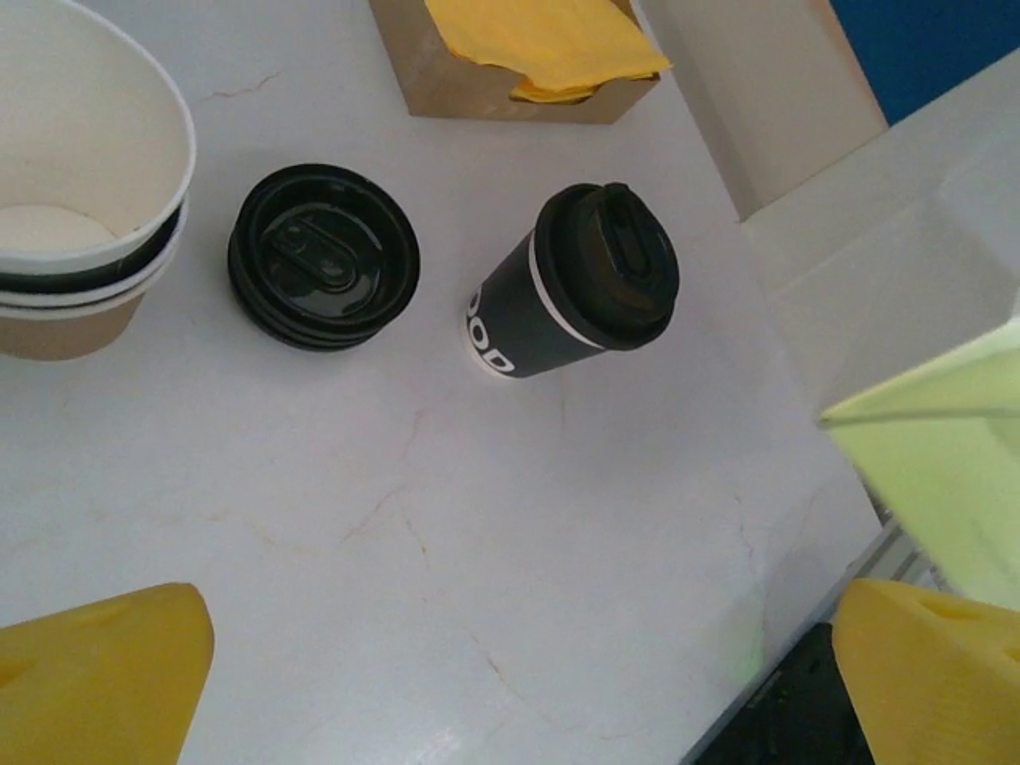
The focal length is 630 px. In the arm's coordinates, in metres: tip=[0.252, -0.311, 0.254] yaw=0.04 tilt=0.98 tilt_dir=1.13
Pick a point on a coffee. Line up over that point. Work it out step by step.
Coffee: at (579, 287)
Where the gripper would land: (221, 629)
Error right in the picture ≈ 0.118 m
Error up in the picture ≈ 0.152 m
Picture right, in the arm's axes = (cos(yaw), sin(yaw)) = (cos(0.04), sin(0.04)) = (0.999, 0.040)
Picture up, in the arm's axes = (-sin(yaw), cos(yaw)) = (-0.040, 0.999)
Move = error right · picture right + error up · picture up = 0.118 · (0.999, 0.040) + 0.152 · (-0.040, 0.999) = (0.112, 0.157) m
New position = tip + move = (0.252, -0.311) + (0.112, 0.157) = (0.364, -0.154) m
Length of the move = √(0.112² + 0.157²) = 0.193 m
Lined up before moving (within 0.02 m)? 0.193 ≥ 0.02, so no
